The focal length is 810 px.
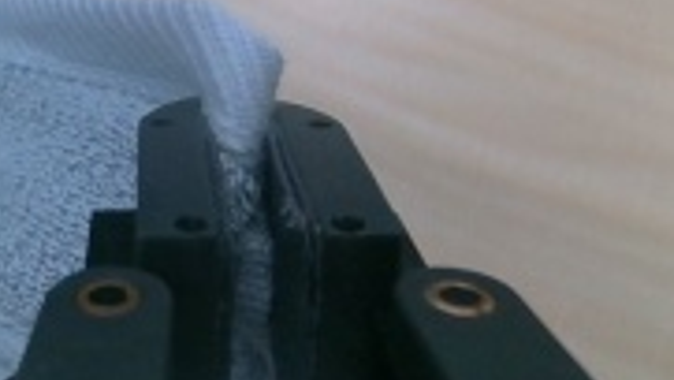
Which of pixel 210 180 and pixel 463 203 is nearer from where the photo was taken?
pixel 210 180

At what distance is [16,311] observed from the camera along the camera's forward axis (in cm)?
16.0

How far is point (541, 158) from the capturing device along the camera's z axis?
0.226 meters

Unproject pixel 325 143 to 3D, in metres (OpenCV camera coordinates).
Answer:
(-0.002, -0.006, 0.102)

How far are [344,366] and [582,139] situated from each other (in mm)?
163

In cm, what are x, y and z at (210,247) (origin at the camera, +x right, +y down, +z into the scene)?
(-1.2, 0.6, 7.7)

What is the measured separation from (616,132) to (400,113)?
0.180 ft

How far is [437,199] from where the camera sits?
219 mm

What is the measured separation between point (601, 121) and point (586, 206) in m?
0.029

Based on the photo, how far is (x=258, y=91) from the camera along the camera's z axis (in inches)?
4.77

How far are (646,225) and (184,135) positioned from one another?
148 mm

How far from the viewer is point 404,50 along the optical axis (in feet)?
0.817

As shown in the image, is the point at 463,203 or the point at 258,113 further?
the point at 463,203

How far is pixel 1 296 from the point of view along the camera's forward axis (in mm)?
162

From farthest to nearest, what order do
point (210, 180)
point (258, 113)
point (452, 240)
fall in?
point (452, 240), point (258, 113), point (210, 180)

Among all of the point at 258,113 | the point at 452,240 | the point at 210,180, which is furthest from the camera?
the point at 452,240

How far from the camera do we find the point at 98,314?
66 mm

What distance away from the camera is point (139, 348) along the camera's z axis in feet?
0.205

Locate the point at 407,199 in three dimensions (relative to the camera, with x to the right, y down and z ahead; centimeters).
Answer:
(1.7, 0.2, 21.9)

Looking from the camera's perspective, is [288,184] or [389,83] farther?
[389,83]

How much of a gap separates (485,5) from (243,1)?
0.247ft

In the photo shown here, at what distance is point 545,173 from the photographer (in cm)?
22.4
